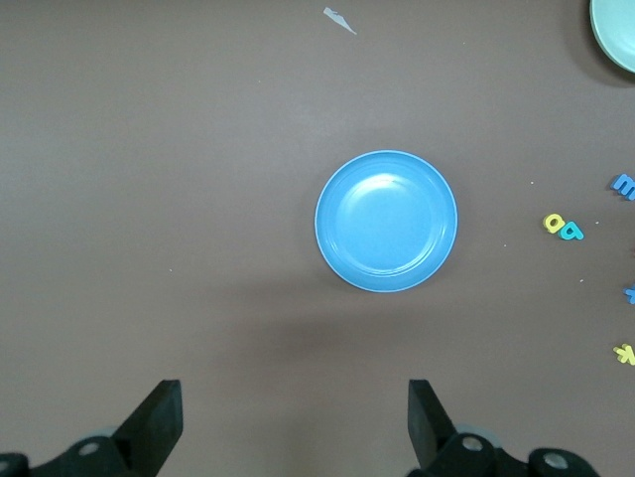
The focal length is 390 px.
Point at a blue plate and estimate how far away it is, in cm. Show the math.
Position in the image: (387, 219)
Opposite edges: (386, 150), (386, 291)
Apparent span = 291 - 150 = 141 px
Real span ≈ 19.6 cm
Distance = focal length · real span / apparent span = 390 · 19.6 / 141 = 54.2 cm
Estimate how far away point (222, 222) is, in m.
0.562
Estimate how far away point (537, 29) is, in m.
0.518
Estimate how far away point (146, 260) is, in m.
0.571
